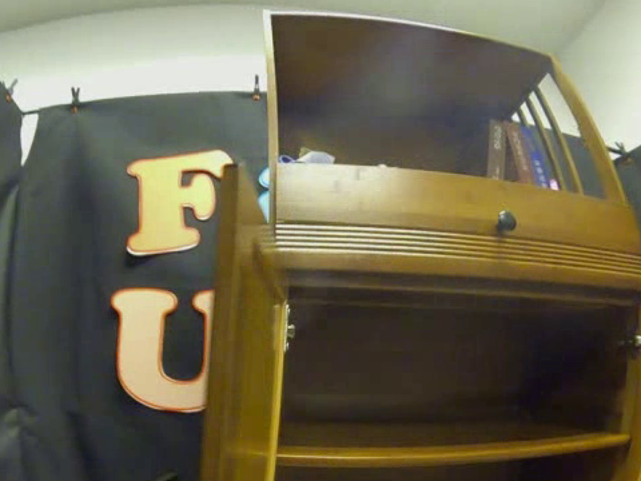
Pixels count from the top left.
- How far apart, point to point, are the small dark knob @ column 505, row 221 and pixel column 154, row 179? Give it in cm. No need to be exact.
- 86 centimetres
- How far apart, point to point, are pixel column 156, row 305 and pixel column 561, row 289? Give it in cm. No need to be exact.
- 83 centimetres
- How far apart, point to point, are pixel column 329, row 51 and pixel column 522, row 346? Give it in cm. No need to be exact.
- 81 centimetres
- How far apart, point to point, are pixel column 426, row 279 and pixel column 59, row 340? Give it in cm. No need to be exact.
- 89 centimetres
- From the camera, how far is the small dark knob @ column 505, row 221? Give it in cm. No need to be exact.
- 53 centimetres
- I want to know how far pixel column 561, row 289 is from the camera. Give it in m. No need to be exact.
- 0.54 metres
